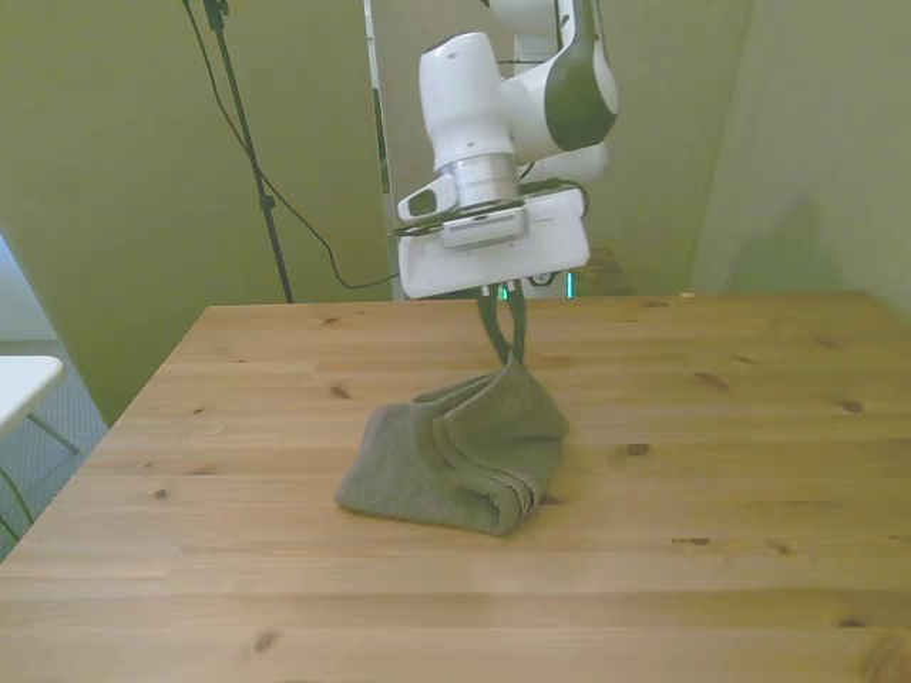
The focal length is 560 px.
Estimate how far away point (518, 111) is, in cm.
59.8
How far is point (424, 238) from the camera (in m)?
0.60
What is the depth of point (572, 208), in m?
0.59
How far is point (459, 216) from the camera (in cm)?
58.8
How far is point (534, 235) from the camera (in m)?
0.58
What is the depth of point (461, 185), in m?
0.56
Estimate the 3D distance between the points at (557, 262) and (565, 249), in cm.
1.6
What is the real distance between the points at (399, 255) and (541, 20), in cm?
36.9
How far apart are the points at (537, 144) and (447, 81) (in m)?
0.12
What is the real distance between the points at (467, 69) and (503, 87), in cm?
8.2
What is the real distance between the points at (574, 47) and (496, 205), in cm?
18.6
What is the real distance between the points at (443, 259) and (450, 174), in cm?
8.8
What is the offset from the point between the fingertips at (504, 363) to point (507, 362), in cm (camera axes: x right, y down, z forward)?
0.2, -0.2, -1.2
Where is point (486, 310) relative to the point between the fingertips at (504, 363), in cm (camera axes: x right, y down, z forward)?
-2.1, -5.7, -1.5
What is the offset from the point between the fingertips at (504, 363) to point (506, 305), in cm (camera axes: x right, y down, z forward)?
0.0, -6.3, -1.8
